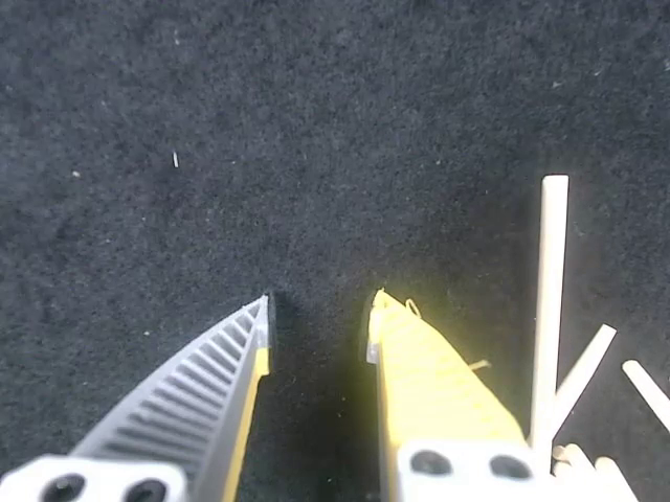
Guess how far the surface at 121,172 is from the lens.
11.3 cm.

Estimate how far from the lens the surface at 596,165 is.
13.1 cm.

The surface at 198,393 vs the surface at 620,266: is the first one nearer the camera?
Yes.

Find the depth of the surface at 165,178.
11.4 cm.

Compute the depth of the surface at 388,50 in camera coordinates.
11.8 cm.

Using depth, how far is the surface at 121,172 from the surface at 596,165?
12.4 cm.

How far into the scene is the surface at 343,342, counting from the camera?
12.7 cm.

